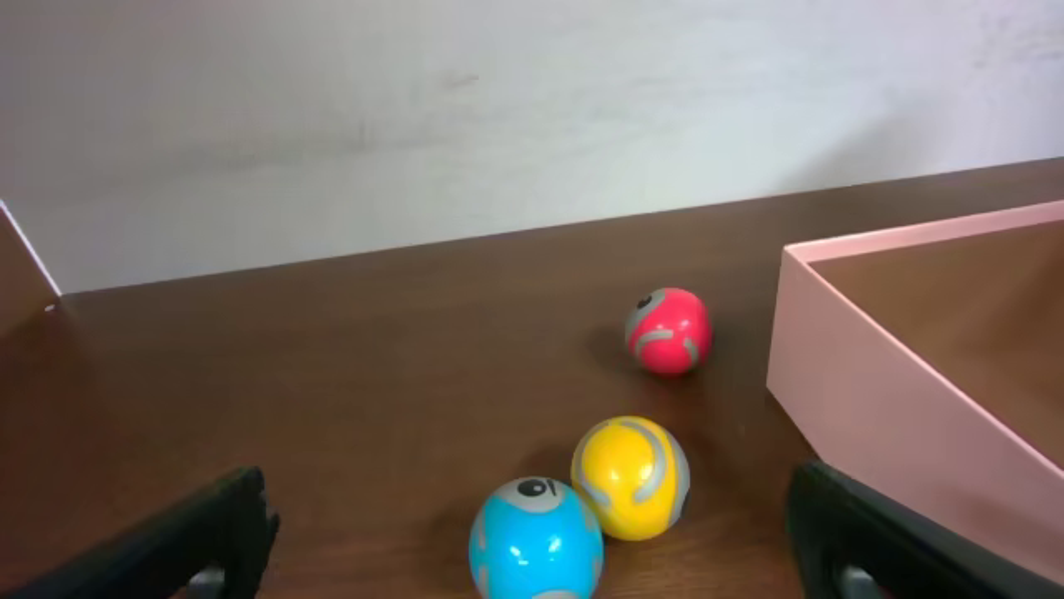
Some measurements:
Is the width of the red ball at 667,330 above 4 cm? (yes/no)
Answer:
yes
